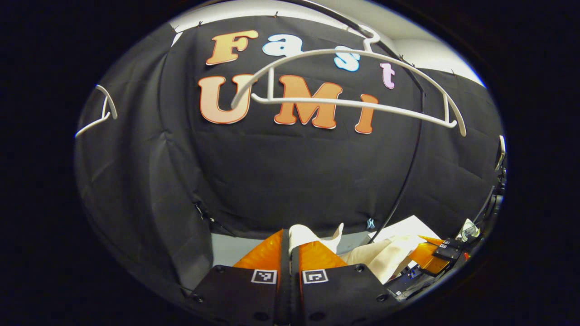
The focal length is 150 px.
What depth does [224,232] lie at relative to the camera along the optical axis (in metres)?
1.119

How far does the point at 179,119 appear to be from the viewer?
64.4cm

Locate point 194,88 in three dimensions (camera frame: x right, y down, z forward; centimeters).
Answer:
(-53.8, -49.1, 58.2)

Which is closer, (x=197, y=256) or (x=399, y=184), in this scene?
(x=197, y=256)

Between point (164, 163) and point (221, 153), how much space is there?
1.248 feet

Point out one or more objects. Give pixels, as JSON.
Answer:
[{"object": "cream garment", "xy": [385, 258]}, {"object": "bare white hanger", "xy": [358, 105]}]

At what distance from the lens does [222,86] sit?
60.6 cm

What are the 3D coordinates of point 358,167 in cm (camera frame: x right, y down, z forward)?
(48.6, 2.3, 93.0)

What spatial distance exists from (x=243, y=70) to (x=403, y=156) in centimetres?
137.7

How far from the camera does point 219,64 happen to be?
1.768ft

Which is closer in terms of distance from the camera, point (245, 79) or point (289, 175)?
point (245, 79)

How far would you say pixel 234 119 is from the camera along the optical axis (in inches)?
27.70

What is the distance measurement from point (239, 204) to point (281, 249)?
0.989 metres

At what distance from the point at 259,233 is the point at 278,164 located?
0.796m

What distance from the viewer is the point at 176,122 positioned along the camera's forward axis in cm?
64.0

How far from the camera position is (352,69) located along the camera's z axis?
0.651 m

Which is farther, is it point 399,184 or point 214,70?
point 399,184

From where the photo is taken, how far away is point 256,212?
101.6 cm
